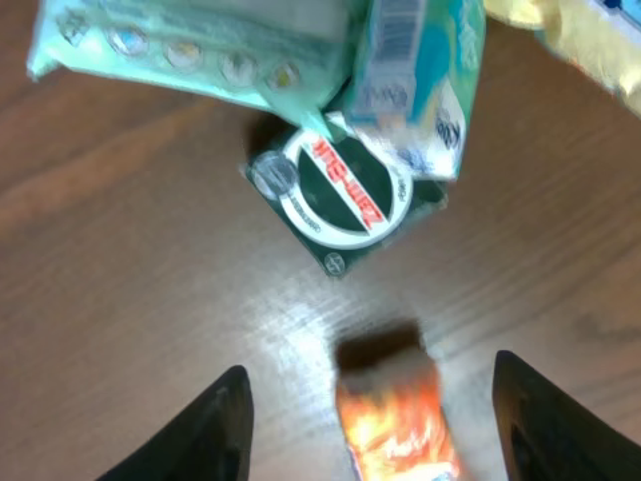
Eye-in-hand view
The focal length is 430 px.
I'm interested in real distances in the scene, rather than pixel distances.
[request] How far off is the spot at (460, 239) from the spot at (298, 421)? Roughly is fine. Say it as you would aloud.
[reply] Thirteen centimetres
[request] How far off is the spot at (401, 87) from the spot at (35, 201)? Roughly is fine. Say it as you would aloud.
[reply] Seventeen centimetres
[request] How far off is the spot at (118, 225) from the spot at (273, 444)? Roughly is fine. Say it as you would aloud.
[reply] Fourteen centimetres
